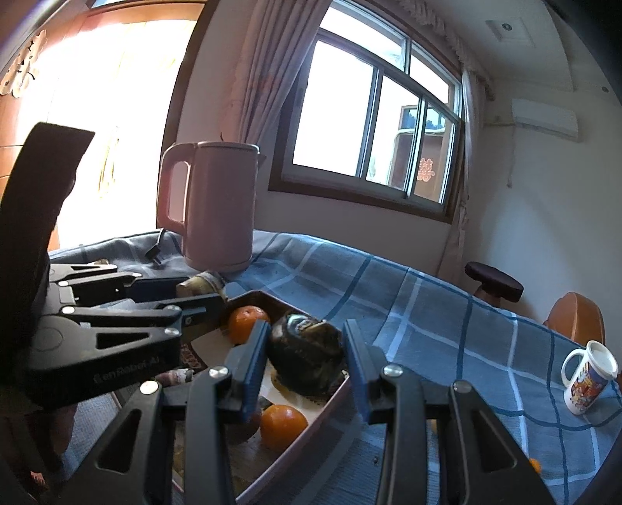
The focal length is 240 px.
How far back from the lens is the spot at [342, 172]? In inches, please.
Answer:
56.0 inches.
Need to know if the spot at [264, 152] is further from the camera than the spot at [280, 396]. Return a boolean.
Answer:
True
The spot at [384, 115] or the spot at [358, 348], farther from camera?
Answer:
The spot at [384, 115].
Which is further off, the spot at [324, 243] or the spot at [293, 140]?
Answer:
The spot at [293, 140].
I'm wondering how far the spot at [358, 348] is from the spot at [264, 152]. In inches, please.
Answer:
45.0 inches.
